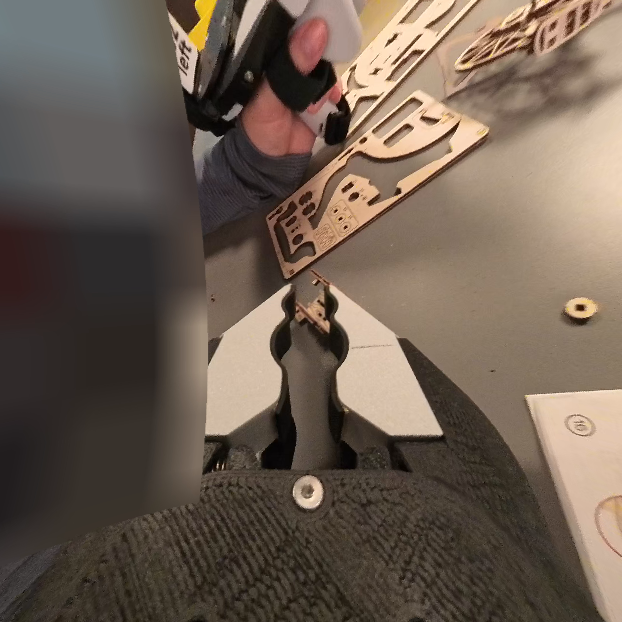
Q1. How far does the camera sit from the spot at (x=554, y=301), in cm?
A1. The depth is 11.7 cm.

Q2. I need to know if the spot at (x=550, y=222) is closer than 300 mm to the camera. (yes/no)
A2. Yes.

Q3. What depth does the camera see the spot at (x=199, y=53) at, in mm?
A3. Estimated at 202 mm.

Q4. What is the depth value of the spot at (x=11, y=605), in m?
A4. 0.157 m from the camera.

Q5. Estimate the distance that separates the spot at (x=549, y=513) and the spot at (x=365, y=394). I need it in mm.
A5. That's roughly 88 mm.

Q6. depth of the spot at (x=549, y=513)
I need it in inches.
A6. It's roughly 3.7 in from the lens.

